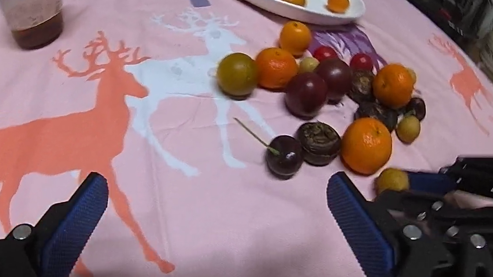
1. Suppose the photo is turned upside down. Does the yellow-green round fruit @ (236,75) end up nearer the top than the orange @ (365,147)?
no
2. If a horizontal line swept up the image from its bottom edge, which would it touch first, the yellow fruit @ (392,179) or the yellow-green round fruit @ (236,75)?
the yellow fruit
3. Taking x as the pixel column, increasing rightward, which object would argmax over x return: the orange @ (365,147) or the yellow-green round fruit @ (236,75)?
the orange
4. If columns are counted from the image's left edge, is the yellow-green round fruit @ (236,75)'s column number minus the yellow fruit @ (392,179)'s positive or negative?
negative
